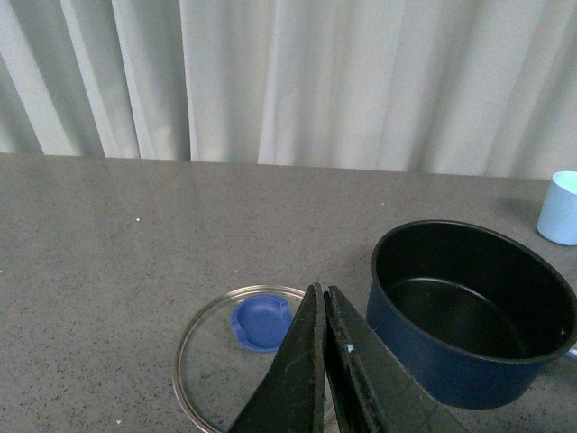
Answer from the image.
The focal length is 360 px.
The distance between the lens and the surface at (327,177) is 65cm.
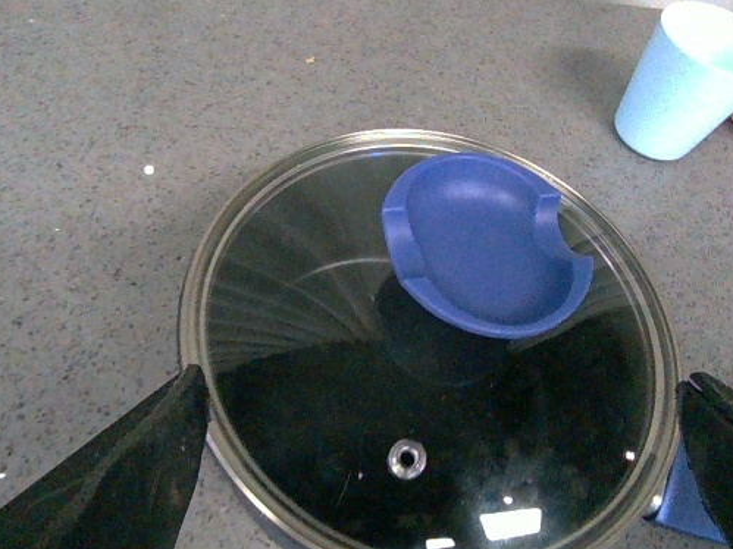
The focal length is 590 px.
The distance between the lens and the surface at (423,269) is 16cm.
